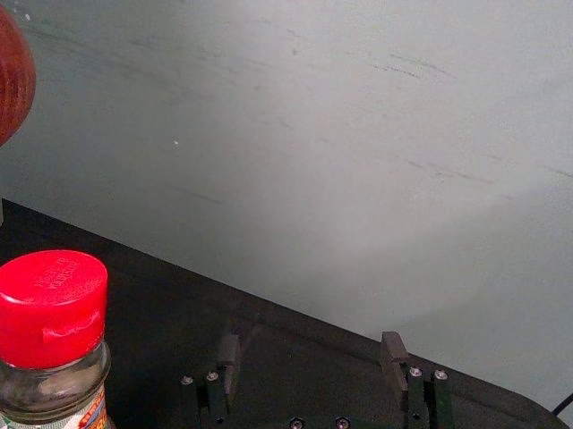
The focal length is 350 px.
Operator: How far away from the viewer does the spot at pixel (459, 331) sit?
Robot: 68 cm
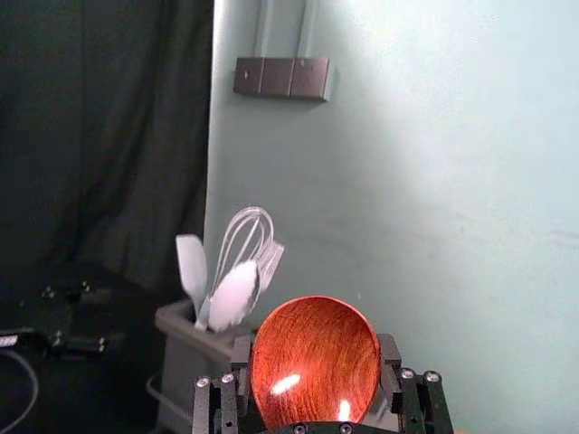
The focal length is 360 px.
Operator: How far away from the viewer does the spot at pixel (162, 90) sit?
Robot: 89 cm
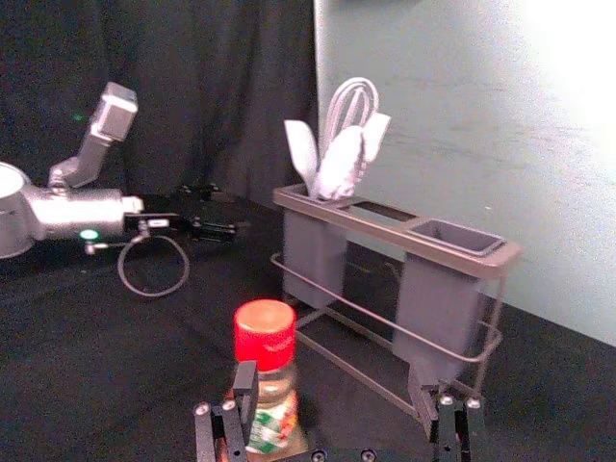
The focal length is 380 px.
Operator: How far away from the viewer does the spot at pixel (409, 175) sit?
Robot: 91 cm
